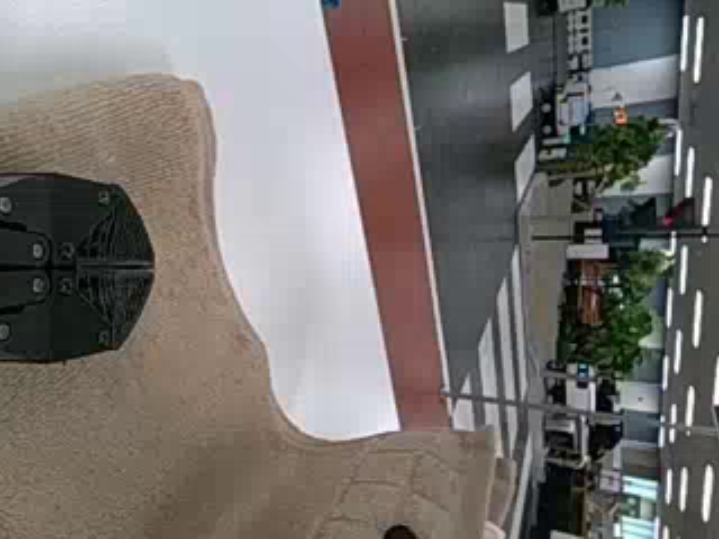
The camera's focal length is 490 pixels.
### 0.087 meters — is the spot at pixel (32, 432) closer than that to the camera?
no

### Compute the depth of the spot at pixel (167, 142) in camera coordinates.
about 0.243 meters

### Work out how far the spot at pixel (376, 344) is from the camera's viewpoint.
about 0.510 meters

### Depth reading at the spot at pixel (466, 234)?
about 3.966 meters

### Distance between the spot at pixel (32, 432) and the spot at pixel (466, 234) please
about 3.910 meters

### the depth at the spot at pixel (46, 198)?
about 0.157 meters

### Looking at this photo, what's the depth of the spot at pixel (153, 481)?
about 0.245 meters

